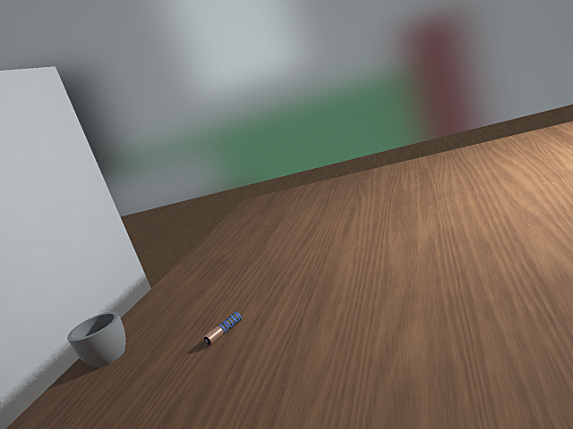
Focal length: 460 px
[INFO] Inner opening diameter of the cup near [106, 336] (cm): 4.4
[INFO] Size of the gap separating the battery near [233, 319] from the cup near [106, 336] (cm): 9.6
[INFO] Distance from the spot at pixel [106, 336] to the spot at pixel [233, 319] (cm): 12.8
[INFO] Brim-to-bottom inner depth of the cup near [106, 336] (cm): 3.0
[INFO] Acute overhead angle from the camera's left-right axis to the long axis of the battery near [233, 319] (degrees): 50
